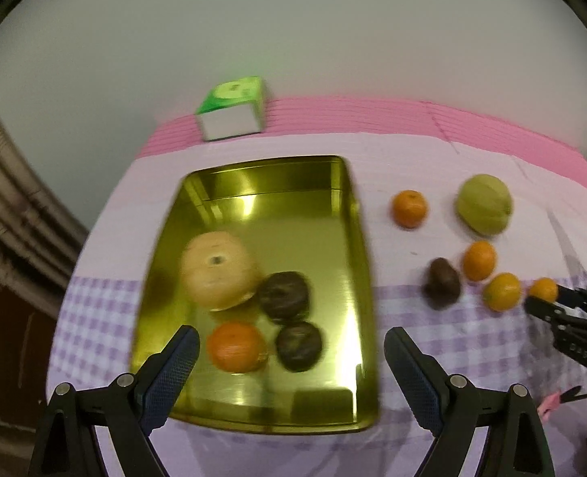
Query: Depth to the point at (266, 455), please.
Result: 5.3 inches
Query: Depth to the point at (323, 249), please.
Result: 9.2 inches
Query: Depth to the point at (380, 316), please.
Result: 7.5 inches
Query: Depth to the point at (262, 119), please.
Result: 14.8 inches
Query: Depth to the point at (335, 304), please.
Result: 7.9 inches
